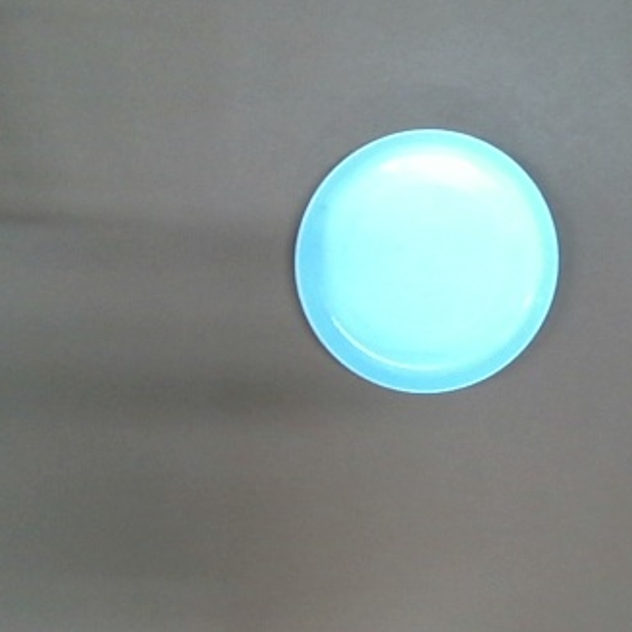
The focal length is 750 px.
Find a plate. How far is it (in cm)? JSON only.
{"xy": [424, 247], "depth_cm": 52.9}
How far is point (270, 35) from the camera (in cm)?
48.5
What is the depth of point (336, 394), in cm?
56.0
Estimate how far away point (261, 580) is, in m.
0.603
